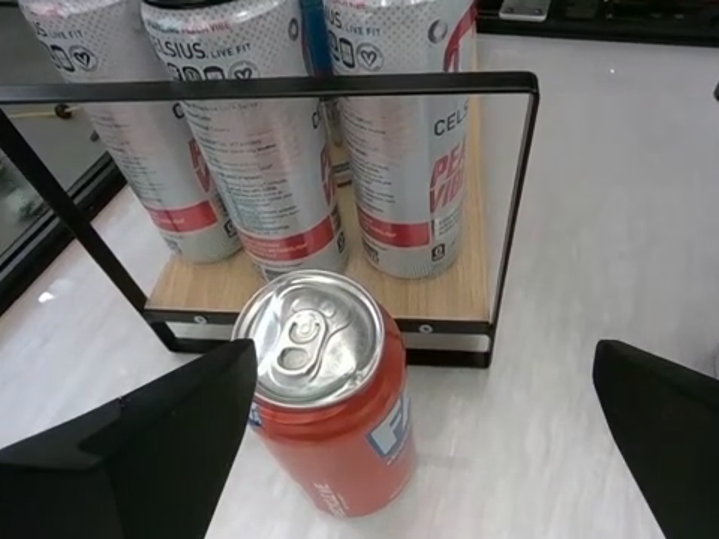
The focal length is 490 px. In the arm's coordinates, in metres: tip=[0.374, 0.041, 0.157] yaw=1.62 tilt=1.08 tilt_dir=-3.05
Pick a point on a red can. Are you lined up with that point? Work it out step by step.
Red can: at (331, 403)
Going straight down, the gripper lands: below the image
Error right in the image ~ -0.027 m
Error up in the image ~ 0.012 m
Image right, in the arm's axes = (cos(yaw), sin(yaw)) = (cos(1.62), sin(1.62)) = (-0.049, 0.999)
Image up, in the arm's axes = (-sin(yaw), cos(yaw)) = (-0.999, -0.049)
Move = error right * image right + error up * image up = -0.027 * (-0.049, 0.999) + 0.012 * (-0.999, -0.049) = (-0.011, -0.028) m
Target = tip + move = (0.374, 0.041) + (-0.011, -0.028) = (0.363, 0.013) m
Length of the move = sqrt((-0.011)**2 + (-0.028)**2) = 0.030 m
Lined up (within 0.02 m)? 0.030 >= 0.02, so no
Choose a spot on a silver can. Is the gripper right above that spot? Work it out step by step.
Silver can: at (89, 30)
Going straight down, the gripper lands: below the image
Error right in the image ~ -0.120 m
Error up in the image ~ 0.134 m
Image right, in the arm's axes = (cos(yaw), sin(yaw)) = (cos(1.62), sin(1.62)) = (-0.049, 0.999)
Image up, in the arm's axes = (-sin(yaw), cos(yaw)) = (-0.999, -0.049)
Move = error right * image right + error up * image up = -0.120 * (-0.049, 0.999) + 0.134 * (-0.999, -0.049) = (-0.128, -0.126) m
Target = tip + move = (0.374, 0.041) + (-0.128, -0.126) = (0.246, -0.085) m
Length of the move = sqrt((-0.128)**2 + (-0.126)**2) = 0.180 m
Lined up (within 0.02 m)? 0.180 >= 0.02, so no
